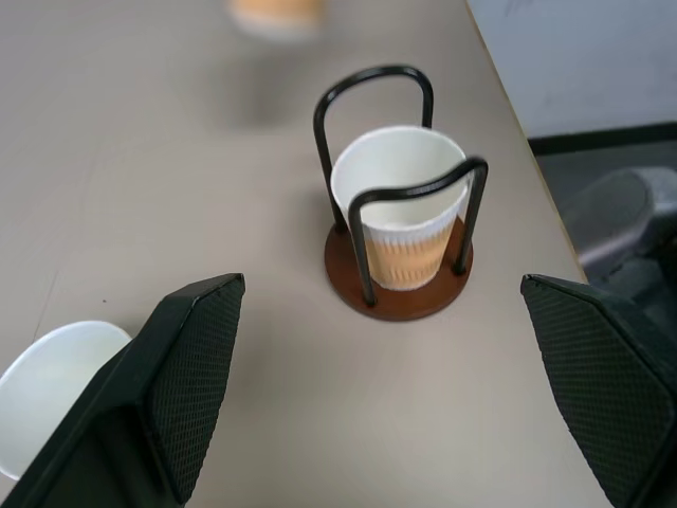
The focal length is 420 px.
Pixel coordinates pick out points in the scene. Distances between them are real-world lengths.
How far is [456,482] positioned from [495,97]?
1.016 ft

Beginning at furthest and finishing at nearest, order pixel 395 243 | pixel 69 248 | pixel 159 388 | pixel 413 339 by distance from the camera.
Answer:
pixel 69 248
pixel 413 339
pixel 395 243
pixel 159 388

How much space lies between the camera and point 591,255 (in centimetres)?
43.6

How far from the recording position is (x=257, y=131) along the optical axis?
385 mm

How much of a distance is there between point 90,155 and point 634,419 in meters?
0.468

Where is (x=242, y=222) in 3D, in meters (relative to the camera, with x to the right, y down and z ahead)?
(-0.078, -0.027, 0.336)

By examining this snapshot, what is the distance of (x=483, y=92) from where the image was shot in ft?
1.224

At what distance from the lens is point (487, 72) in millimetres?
386

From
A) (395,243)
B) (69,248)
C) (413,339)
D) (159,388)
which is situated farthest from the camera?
(69,248)

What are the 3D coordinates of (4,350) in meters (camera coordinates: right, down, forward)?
(-0.253, 0.071, 0.310)

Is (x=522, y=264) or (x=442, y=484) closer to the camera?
(x=442, y=484)

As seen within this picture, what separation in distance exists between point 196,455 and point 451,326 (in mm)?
222

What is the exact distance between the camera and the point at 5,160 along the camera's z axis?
42.2 cm

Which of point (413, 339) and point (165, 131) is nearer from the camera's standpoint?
point (413, 339)

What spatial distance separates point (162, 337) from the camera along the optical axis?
68 mm

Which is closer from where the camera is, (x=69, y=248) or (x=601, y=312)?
(x=601, y=312)

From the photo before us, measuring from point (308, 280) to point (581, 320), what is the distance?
232 millimetres

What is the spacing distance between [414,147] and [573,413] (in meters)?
0.187

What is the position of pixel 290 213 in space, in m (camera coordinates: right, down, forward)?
(-0.039, -0.034, 0.332)

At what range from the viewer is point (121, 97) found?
44.7cm

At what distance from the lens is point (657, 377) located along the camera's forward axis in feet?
0.201

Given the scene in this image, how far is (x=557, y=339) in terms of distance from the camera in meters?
0.089
